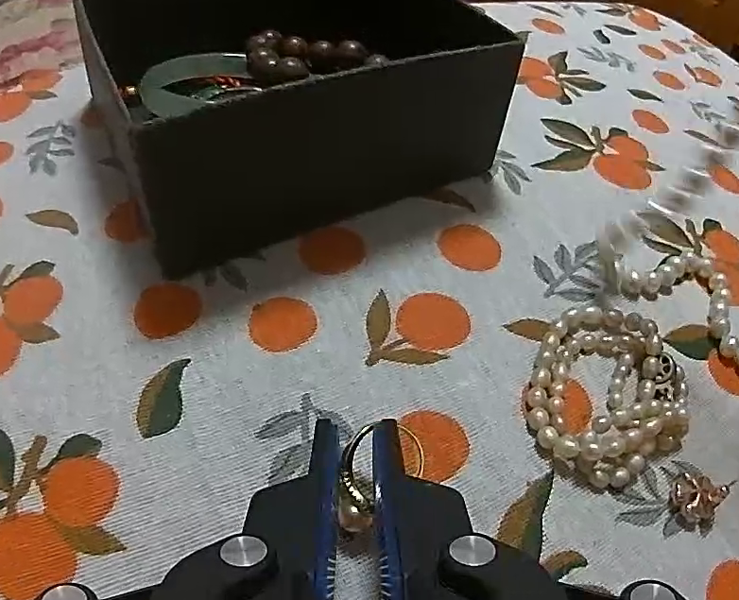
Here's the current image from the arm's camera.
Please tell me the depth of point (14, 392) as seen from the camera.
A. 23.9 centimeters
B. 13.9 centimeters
B
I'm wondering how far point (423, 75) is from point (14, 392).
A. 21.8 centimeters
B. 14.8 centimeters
B
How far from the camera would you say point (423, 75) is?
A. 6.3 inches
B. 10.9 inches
A
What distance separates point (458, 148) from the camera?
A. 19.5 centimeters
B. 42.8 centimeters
A
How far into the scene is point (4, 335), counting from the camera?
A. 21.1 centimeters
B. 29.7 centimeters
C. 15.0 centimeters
C
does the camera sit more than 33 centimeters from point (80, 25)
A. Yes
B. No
B
